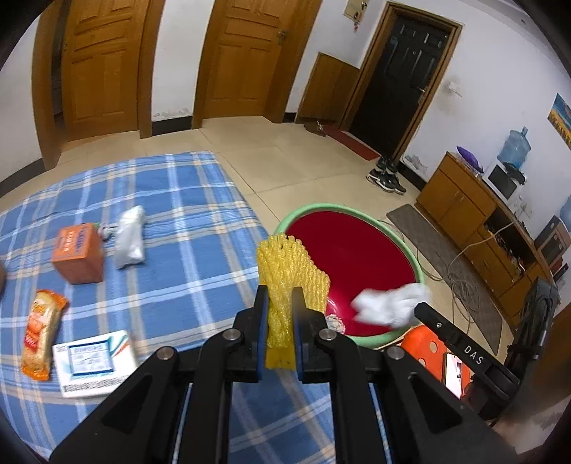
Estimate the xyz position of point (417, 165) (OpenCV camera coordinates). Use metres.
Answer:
(1.453, -0.766, 1.957)

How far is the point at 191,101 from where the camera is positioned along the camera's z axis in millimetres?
1406

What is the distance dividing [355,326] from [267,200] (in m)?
0.895

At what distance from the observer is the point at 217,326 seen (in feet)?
0.593

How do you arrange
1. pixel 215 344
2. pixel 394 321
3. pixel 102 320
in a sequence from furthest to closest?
pixel 394 321 → pixel 102 320 → pixel 215 344

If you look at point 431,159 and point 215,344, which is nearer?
point 215,344

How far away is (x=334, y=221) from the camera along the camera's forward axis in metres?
0.391

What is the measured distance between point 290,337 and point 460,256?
1.955m

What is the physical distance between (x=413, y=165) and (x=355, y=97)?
1122 mm

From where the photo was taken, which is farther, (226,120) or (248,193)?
(226,120)

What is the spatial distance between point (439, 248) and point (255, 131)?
1834mm

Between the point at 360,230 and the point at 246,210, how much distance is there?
221mm

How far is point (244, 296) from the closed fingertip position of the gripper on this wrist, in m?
0.091

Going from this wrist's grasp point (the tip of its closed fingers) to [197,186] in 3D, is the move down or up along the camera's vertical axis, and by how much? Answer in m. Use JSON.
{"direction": "up", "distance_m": 0.106}

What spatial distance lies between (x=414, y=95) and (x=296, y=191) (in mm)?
1925

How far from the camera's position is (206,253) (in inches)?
9.05

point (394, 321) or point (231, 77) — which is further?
point (231, 77)

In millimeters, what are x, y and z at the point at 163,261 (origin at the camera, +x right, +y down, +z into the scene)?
(-127, 26, 208)

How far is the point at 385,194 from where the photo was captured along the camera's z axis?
1658 mm

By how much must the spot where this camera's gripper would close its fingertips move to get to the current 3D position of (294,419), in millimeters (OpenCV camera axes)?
(10, 121, 8)

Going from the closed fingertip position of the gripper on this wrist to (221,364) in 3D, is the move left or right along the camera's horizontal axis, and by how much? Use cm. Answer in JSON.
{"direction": "left", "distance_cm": 1.9}

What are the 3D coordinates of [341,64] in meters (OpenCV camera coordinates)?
(0.646, -1.896, 1.819)

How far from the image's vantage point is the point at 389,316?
21.4 centimetres

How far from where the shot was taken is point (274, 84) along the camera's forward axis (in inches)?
73.73

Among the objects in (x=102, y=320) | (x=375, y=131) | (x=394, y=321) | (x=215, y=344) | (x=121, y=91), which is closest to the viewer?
(x=215, y=344)

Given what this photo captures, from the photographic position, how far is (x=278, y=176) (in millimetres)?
1394

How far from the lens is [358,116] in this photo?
245.3 centimetres
